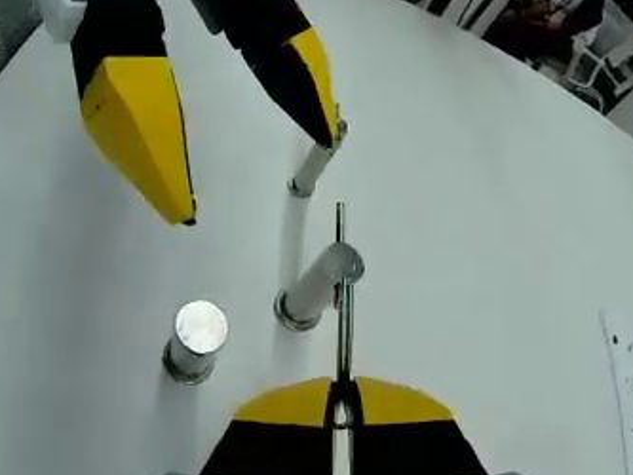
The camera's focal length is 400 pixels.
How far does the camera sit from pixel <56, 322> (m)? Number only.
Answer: 0.17
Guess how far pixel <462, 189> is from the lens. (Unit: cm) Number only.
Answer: 33
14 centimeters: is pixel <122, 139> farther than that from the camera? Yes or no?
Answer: No.
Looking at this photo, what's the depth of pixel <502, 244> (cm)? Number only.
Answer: 32
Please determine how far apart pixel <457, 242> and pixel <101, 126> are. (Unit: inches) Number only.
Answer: 11
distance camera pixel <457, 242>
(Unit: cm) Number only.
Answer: 30
